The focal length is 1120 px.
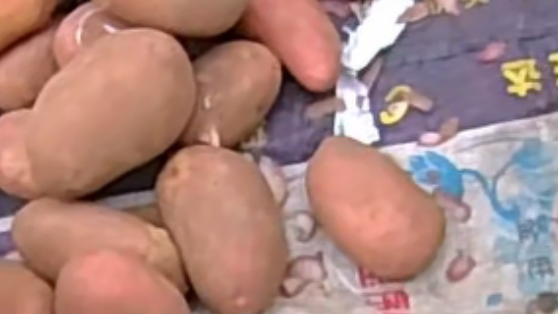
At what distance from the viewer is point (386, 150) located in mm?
820

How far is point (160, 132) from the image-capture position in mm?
754

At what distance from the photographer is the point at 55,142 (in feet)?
2.348

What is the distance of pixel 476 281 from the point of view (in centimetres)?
80.2

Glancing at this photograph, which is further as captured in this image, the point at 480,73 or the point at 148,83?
the point at 480,73

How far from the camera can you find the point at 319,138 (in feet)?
2.719

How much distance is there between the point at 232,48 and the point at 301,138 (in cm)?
8.9

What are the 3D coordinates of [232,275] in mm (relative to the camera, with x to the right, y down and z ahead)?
(-30, 78, 745)

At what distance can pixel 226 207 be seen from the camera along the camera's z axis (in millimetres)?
756

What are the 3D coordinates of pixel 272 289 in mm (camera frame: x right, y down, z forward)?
(-5, 91, 772)

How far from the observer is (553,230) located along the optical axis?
0.811m

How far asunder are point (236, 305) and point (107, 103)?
15.9 centimetres

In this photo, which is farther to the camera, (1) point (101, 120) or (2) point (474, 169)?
(2) point (474, 169)

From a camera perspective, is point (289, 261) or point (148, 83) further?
point (289, 261)

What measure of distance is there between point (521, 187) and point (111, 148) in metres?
0.300

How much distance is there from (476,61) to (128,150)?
270 millimetres

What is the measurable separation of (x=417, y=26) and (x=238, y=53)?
0.462 ft

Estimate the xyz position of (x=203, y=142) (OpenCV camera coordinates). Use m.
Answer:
(-0.053, -0.010, 0.785)

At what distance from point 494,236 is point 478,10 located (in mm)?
169

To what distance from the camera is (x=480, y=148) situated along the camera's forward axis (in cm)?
81.8

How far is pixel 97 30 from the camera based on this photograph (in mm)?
768
